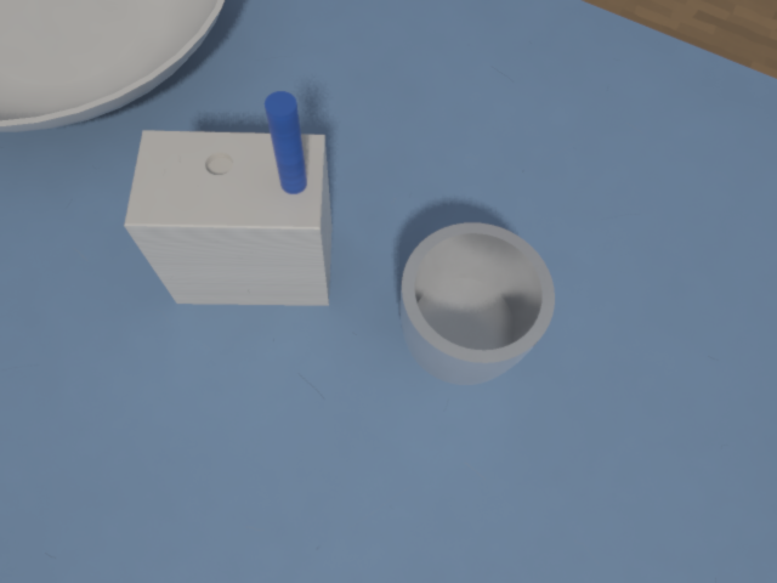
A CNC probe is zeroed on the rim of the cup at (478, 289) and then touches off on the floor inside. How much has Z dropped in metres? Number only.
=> 0.035
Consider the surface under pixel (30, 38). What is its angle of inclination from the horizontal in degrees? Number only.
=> 0
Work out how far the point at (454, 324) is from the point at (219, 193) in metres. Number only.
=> 0.110
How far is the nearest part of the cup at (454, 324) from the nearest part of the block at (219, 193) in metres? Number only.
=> 0.030
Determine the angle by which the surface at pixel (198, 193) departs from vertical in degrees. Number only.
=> 90
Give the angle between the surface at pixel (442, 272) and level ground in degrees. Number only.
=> 83
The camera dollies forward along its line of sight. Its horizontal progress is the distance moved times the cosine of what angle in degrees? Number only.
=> 66
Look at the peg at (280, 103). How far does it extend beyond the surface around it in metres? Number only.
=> 0.040
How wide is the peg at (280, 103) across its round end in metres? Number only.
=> 0.009
